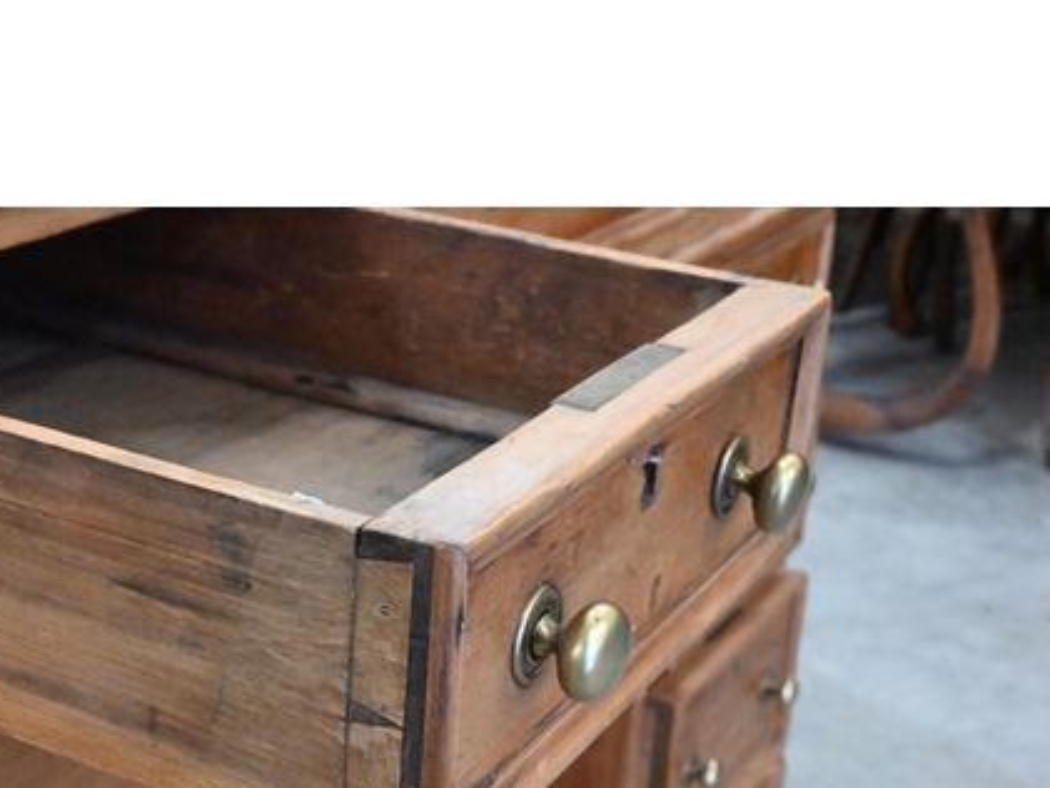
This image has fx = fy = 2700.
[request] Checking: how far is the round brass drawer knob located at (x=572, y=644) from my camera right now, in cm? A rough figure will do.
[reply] 115
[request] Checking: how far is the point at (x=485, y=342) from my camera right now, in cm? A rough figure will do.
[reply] 142
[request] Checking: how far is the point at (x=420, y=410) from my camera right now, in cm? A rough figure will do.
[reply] 145
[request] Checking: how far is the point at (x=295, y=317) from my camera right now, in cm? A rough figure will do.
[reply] 149
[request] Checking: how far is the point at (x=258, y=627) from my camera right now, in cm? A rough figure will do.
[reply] 113
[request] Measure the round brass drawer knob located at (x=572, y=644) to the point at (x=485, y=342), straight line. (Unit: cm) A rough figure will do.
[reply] 31
